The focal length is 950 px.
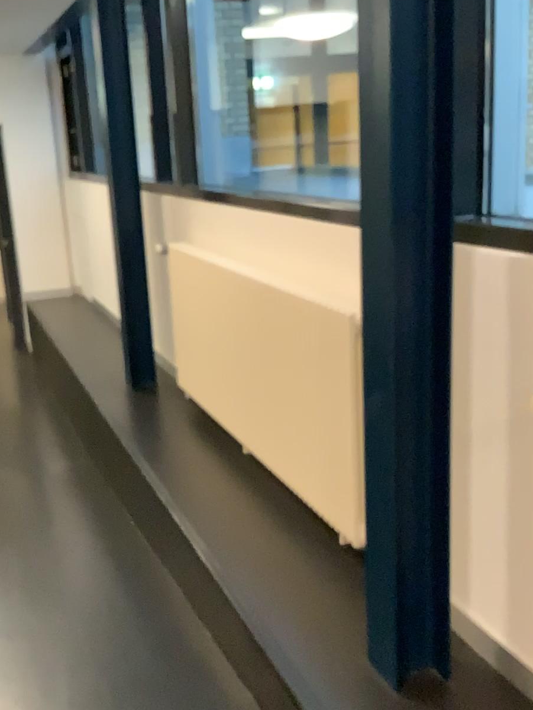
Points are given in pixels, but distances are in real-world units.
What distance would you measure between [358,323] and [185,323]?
8.08ft

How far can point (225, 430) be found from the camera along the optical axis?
434 centimetres

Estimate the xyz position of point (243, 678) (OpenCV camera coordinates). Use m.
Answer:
(-0.07, 0.98, 2.85)

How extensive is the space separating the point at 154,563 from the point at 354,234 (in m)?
1.75

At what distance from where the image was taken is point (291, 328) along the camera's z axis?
3250mm

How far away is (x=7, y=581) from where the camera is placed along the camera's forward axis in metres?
3.80

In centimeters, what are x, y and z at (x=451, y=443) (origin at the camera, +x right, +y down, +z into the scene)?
(47, 23, 248)

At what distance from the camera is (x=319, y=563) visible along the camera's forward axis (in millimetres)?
3080

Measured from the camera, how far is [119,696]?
2.81 meters

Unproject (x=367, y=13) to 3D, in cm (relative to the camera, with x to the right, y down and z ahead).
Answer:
(21, -71, 206)

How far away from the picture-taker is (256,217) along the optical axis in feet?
12.6

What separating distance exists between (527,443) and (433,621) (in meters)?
0.56

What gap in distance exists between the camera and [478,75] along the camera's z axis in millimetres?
2509

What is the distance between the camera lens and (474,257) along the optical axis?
91.7 inches

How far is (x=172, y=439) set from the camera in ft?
14.3
